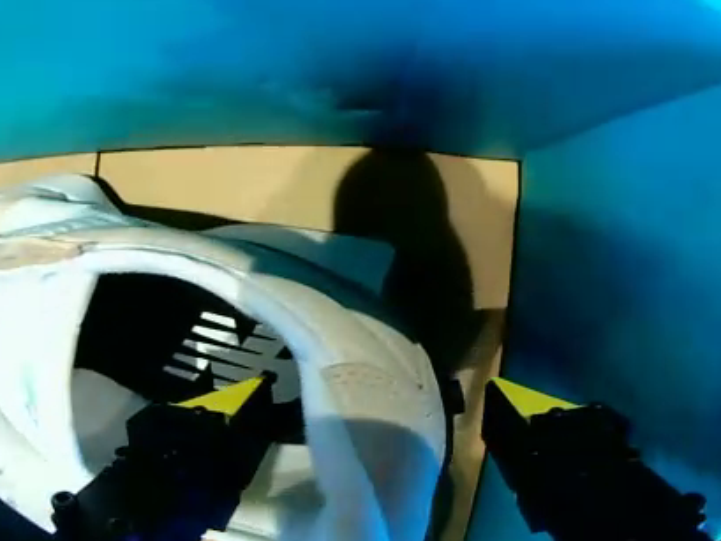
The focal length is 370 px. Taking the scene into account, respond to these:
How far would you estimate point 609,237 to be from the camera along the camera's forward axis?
94 millimetres

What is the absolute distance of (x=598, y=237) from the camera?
10.0 centimetres

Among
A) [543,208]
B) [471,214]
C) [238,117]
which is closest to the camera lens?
[238,117]

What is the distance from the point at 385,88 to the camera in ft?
0.29

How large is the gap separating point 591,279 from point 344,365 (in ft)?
0.29

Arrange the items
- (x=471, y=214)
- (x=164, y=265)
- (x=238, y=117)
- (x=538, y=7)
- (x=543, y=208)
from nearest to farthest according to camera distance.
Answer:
1. (x=538, y=7)
2. (x=164, y=265)
3. (x=238, y=117)
4. (x=543, y=208)
5. (x=471, y=214)

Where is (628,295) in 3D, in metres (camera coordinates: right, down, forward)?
(0.075, 0.008, 0.085)

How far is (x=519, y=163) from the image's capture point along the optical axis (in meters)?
0.16

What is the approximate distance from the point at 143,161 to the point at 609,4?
18.6 cm

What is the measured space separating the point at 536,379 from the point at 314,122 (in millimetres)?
132

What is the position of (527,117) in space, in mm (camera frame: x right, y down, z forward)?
(51, -47, 98)

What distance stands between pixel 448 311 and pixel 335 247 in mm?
59

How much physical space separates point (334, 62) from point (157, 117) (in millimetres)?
74

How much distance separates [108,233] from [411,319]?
12.7 centimetres

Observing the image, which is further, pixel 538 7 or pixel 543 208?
pixel 543 208

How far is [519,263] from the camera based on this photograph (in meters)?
0.16

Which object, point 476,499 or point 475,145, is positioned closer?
point 475,145

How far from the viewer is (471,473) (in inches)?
6.90

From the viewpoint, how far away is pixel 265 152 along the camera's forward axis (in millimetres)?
155

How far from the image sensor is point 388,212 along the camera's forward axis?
0.16m

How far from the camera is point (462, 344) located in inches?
6.57

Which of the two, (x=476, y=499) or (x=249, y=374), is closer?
(x=249, y=374)

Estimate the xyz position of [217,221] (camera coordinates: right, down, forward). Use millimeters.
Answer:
(-64, -21, 157)
